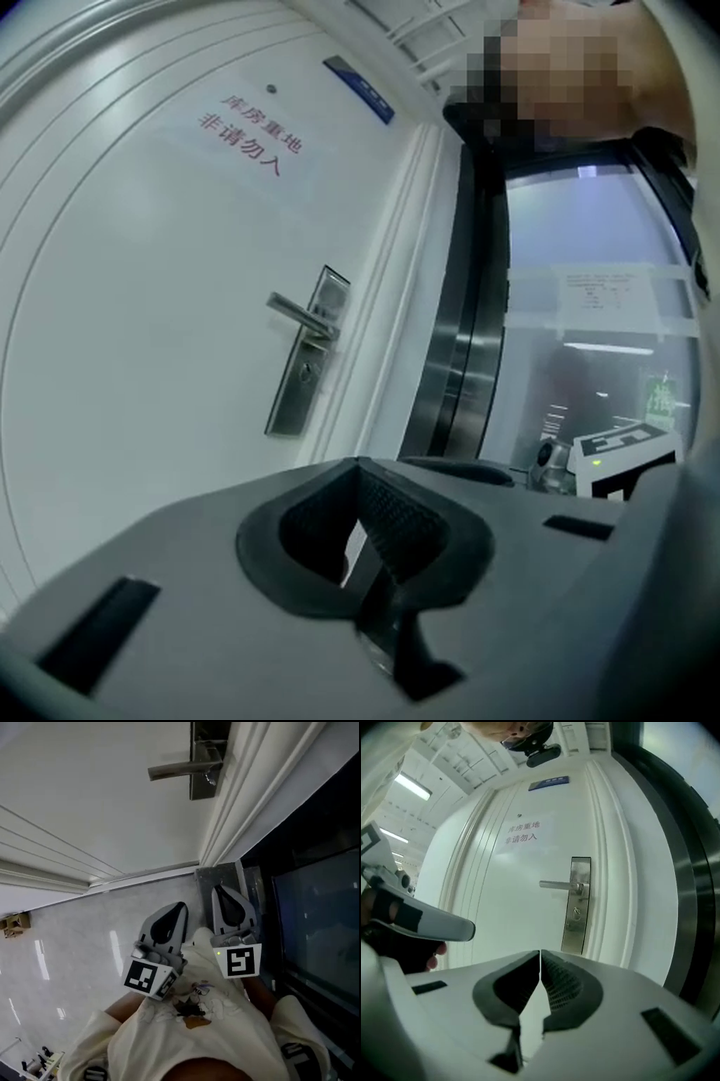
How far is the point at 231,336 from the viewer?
0.944 ft

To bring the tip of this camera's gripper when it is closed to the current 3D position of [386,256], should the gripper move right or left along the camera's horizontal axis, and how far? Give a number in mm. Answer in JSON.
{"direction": "right", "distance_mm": 58}

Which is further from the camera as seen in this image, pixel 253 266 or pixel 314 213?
pixel 314 213

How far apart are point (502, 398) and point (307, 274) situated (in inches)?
24.22

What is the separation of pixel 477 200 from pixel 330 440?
3.493ft

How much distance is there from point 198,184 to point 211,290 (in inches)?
6.92

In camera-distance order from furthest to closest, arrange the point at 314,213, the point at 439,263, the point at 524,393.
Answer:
the point at 439,263
the point at 524,393
the point at 314,213

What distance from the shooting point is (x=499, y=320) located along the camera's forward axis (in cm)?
62.5

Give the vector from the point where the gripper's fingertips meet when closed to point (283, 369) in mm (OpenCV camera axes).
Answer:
(-134, -37, 239)

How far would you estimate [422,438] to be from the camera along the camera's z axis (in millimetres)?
541

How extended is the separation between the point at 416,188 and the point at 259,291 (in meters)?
0.56

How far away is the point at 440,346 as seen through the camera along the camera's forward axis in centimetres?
60.3

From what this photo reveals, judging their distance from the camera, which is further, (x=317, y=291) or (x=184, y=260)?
(x=317, y=291)

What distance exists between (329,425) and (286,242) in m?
0.34

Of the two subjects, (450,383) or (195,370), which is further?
(450,383)

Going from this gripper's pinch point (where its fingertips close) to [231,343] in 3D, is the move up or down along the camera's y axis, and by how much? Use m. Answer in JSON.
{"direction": "up", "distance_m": 0.077}

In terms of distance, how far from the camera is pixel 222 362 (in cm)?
28.2

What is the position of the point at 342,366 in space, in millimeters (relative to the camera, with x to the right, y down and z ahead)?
(-33, 12, 403)

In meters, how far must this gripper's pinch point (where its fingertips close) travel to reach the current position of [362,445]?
0.33

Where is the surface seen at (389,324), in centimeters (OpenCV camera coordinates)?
(6.3, -7.8, 45.7)

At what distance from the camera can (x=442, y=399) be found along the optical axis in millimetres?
549

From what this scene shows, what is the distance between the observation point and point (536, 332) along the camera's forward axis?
1.828ft

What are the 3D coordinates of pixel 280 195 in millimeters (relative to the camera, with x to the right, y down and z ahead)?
(-140, -296, 310)

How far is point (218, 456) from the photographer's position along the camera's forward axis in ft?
0.92

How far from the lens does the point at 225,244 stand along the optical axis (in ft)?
0.87

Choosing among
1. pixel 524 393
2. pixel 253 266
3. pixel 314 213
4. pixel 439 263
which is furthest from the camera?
pixel 439 263

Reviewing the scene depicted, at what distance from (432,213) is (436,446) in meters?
0.73
